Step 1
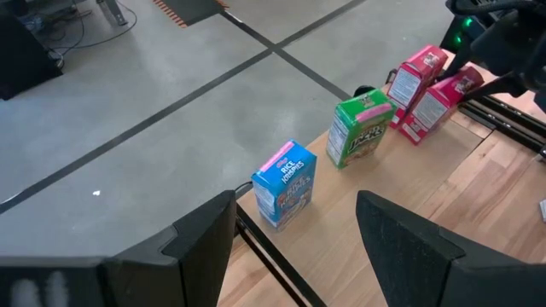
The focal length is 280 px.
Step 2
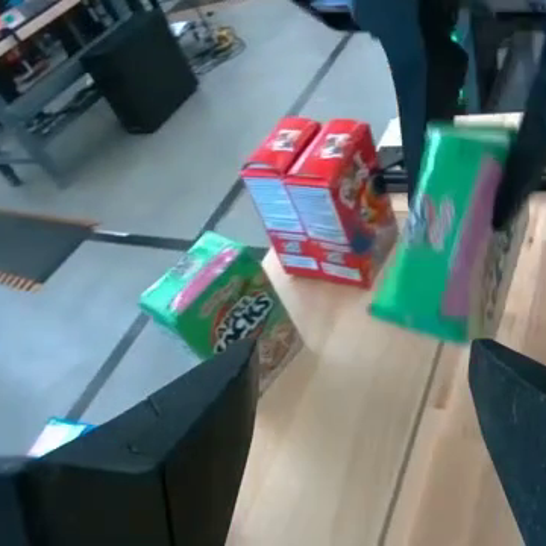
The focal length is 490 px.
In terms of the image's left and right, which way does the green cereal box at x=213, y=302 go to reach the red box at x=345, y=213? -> Right
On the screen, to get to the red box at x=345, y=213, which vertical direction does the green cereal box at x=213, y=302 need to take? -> Up
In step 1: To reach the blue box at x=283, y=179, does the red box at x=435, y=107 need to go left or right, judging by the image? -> Left
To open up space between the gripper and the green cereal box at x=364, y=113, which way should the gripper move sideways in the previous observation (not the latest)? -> Left
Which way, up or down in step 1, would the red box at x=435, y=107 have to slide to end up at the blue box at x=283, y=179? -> Down
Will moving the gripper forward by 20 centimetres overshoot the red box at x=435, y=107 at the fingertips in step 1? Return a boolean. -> False
